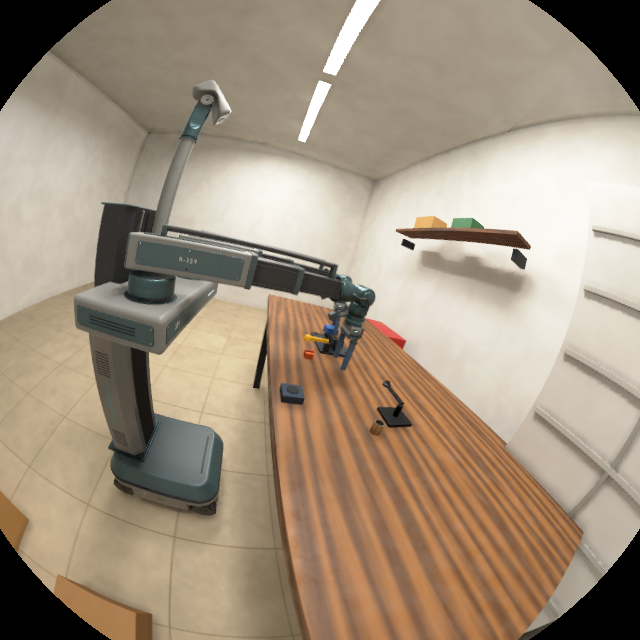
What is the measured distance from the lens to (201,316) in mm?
3087

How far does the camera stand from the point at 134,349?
2.074 feet

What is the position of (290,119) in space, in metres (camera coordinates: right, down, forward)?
(-0.410, -2.787, 2.330)

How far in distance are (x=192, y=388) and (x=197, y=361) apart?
0.444m

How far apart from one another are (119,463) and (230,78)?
3.443 m

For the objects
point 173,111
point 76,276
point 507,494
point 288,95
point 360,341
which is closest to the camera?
point 507,494

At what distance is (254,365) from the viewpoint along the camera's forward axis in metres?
2.333

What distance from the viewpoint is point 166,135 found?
2.743m

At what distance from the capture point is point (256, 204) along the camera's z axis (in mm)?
3697

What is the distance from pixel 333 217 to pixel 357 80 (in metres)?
2.778

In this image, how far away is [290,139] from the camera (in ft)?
9.776

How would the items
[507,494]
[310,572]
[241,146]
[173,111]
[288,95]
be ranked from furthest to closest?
[241,146]
[173,111]
[288,95]
[507,494]
[310,572]

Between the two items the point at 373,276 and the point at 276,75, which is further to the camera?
the point at 373,276

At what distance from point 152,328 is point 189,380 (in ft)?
5.321

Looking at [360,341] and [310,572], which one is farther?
[360,341]

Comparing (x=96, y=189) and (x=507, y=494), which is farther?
(x=96, y=189)

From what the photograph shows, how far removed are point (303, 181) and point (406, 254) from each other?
2.458 m

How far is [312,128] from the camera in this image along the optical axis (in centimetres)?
249.9

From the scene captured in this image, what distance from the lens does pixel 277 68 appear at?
49.83 inches

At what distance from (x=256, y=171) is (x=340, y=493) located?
451.8cm

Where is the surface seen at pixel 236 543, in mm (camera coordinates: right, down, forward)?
(-387, 1037, 656)

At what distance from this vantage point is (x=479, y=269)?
1580 millimetres

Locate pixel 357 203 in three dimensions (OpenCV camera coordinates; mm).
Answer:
(732, -2273, 4063)
